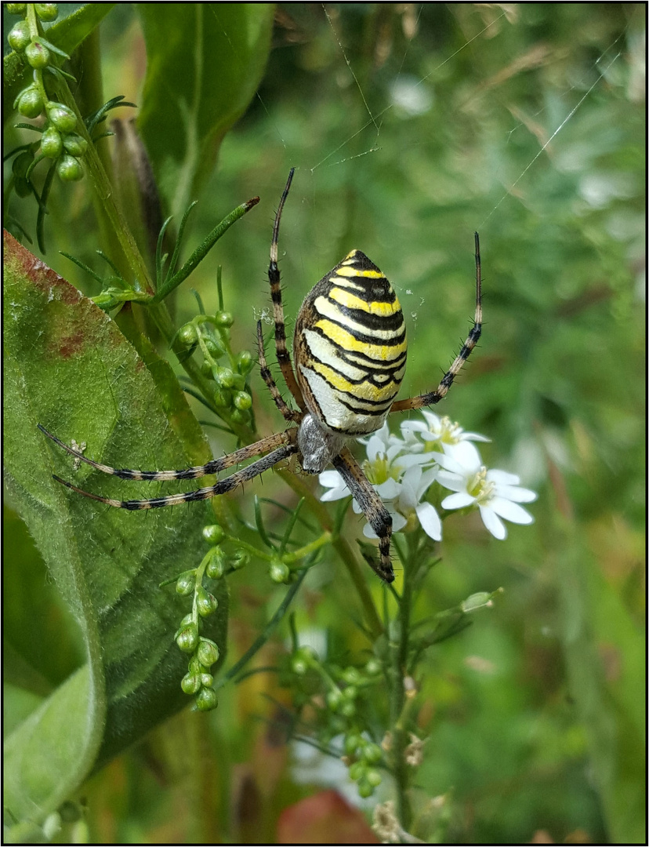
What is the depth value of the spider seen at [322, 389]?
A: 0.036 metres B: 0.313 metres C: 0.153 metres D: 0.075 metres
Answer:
D: 0.075 metres
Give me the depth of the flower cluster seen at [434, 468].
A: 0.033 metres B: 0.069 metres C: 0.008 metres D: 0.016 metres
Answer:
B: 0.069 metres
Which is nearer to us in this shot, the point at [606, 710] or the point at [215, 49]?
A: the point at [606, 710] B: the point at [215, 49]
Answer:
B: the point at [215, 49]
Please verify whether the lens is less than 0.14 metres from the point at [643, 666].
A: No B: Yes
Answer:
B: Yes
